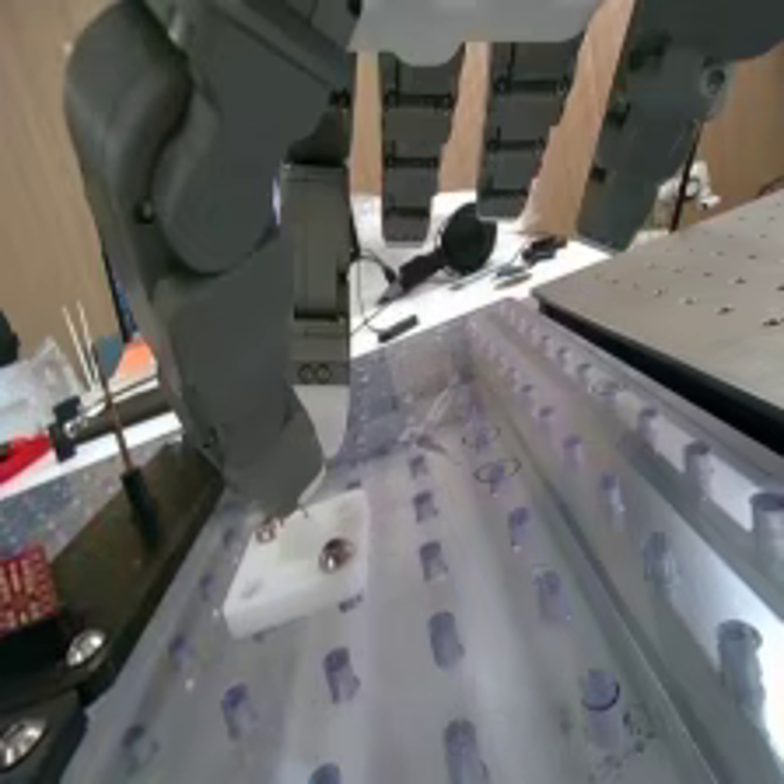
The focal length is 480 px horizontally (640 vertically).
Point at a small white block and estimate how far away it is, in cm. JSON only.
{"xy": [292, 568], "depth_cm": 13.3}
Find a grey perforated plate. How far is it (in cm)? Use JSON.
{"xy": [708, 288], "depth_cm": 23.3}
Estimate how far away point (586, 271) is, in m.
0.349
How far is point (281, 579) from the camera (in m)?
0.131
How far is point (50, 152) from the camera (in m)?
2.623
